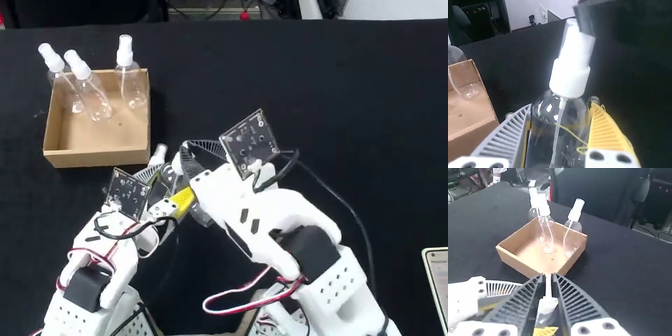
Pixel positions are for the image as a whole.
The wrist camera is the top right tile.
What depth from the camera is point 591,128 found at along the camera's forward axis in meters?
0.102

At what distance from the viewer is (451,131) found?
0.951ft

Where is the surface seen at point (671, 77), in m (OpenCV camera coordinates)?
(0.270, -0.018, 0.383)

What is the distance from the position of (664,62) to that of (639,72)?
0.294 ft

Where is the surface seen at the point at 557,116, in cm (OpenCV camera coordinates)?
(-0.2, 2.2, 11.0)

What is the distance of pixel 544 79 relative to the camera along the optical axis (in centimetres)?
39.9

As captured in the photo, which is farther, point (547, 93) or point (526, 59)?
point (526, 59)

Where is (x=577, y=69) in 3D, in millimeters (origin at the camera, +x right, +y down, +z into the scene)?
(11, -10, 101)

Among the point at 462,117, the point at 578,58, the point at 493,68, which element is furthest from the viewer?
the point at 493,68

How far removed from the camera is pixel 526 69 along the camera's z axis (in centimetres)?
43.7

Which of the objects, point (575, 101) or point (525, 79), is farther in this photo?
point (525, 79)

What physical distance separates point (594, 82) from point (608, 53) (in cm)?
14.8

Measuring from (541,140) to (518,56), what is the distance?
41.2 centimetres

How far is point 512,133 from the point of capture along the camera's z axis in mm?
95

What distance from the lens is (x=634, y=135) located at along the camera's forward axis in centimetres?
27.0

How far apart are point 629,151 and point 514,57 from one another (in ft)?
1.505

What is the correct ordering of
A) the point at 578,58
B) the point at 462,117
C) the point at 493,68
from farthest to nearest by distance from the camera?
1. the point at 493,68
2. the point at 462,117
3. the point at 578,58

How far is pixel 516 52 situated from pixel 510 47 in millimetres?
51

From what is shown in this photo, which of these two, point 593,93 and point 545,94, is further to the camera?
point 593,93

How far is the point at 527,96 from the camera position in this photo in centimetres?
35.4

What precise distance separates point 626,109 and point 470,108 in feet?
1.046

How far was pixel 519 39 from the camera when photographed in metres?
0.582

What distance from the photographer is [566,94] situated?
107 mm
